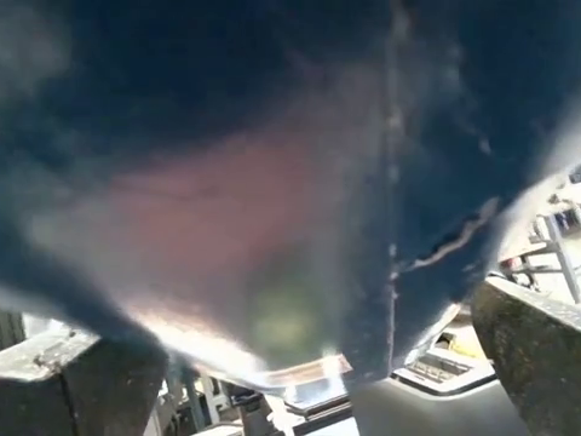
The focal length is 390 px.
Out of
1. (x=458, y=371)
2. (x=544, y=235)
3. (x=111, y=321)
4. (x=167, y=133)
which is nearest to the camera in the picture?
(x=167, y=133)

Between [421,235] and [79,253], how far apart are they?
0.174 ft

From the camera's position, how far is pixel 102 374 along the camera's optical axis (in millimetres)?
67

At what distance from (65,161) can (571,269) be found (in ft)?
12.858

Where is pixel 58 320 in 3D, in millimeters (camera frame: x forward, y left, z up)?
(65, 40, -17)

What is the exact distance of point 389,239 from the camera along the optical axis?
2.52 inches

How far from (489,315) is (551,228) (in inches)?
148.26

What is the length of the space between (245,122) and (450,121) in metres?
0.026

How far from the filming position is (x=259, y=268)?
0.208ft

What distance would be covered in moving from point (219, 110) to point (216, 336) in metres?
0.050

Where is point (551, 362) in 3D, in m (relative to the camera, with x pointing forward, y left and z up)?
(0.076, -0.051, -0.028)

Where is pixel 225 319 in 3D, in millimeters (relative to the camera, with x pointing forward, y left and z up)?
(74, 12, -19)

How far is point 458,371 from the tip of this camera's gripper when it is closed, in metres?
0.254

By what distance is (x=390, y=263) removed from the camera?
0.070m

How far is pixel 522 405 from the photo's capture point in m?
0.085

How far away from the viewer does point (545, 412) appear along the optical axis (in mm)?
78

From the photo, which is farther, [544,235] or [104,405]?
[544,235]

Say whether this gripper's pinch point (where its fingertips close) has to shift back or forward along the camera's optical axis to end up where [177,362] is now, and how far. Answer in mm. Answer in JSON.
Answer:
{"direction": "back", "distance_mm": 24}

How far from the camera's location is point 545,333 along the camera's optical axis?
78 millimetres

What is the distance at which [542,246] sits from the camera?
10.664 feet

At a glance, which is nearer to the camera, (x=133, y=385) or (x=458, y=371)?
(x=133, y=385)

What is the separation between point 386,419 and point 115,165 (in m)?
0.361

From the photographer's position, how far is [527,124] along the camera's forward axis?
0.053 m

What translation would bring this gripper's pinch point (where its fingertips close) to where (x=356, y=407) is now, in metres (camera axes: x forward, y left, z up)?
(0.304, -0.061, -0.183)

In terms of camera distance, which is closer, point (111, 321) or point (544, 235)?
point (111, 321)

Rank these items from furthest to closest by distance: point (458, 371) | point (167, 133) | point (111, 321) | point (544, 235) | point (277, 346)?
point (544, 235), point (458, 371), point (277, 346), point (111, 321), point (167, 133)

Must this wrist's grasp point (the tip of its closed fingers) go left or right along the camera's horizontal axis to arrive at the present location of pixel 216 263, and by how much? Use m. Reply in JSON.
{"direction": "left", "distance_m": 0.021}
